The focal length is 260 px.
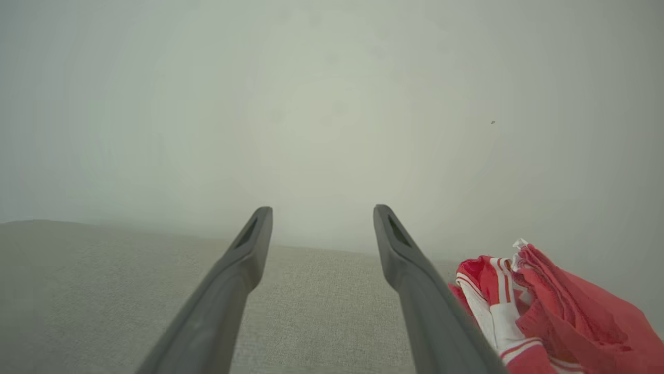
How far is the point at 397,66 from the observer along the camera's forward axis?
0.43 m

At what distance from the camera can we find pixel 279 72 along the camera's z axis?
0.46 metres

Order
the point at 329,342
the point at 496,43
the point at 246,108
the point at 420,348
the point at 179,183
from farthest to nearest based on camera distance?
the point at 179,183
the point at 246,108
the point at 496,43
the point at 329,342
the point at 420,348

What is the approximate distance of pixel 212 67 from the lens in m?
0.47

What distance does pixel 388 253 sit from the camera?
91 mm

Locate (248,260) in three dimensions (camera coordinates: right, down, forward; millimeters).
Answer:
(-28, 18, 85)

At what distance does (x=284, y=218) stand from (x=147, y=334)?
1.123 ft

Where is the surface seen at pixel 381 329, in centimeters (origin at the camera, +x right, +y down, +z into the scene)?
(5.2, 13.1, 27.1)

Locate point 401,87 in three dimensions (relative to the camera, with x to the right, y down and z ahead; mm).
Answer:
(119, -207, 441)

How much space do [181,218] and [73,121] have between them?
0.32 m

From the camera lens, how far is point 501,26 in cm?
39.1

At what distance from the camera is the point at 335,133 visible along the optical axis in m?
0.48

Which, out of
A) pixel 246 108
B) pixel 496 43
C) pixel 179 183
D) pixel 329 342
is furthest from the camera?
pixel 179 183

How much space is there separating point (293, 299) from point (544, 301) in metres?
0.24

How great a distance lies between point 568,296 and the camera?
0.661 ft

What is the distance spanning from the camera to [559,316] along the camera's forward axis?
19.4 centimetres

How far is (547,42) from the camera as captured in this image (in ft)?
1.27

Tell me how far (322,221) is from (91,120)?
566 mm

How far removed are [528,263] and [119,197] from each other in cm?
81.0

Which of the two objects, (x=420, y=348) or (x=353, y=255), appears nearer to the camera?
(x=420, y=348)

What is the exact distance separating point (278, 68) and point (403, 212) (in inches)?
14.30

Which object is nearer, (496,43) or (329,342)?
(329,342)

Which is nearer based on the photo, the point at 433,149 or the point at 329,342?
the point at 329,342
